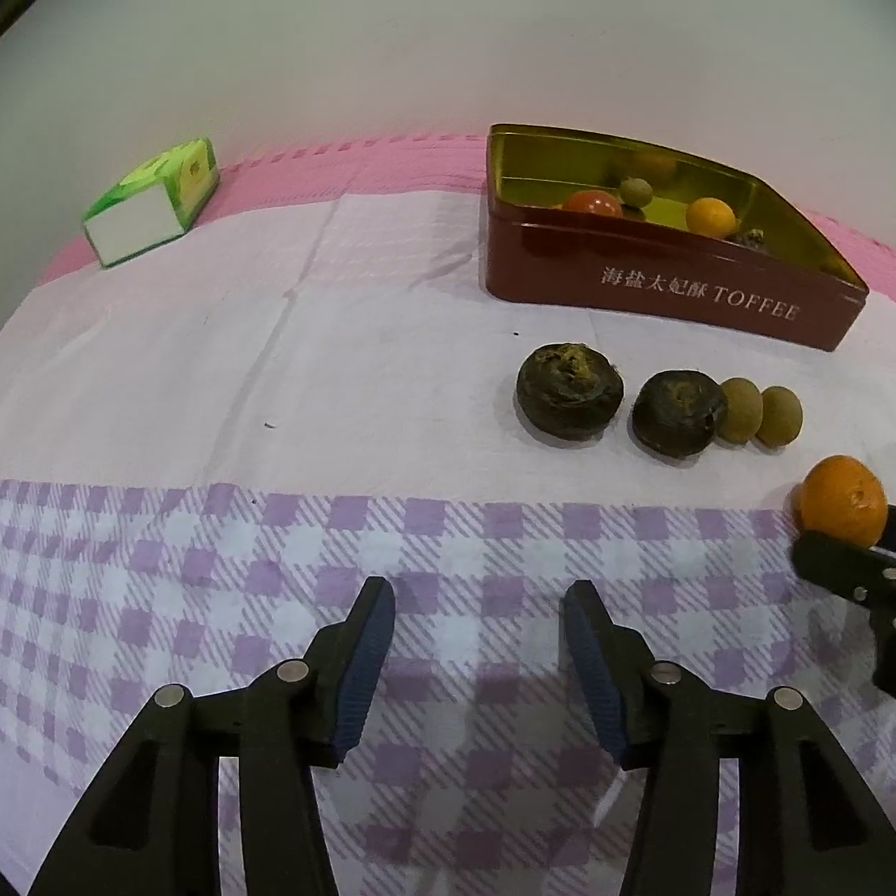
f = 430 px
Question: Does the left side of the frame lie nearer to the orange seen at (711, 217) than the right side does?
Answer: no

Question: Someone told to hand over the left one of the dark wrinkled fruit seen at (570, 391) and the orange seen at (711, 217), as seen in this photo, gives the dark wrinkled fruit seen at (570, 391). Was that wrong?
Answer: no

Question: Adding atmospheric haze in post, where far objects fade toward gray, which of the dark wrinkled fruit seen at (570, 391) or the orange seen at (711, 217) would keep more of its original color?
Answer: the dark wrinkled fruit

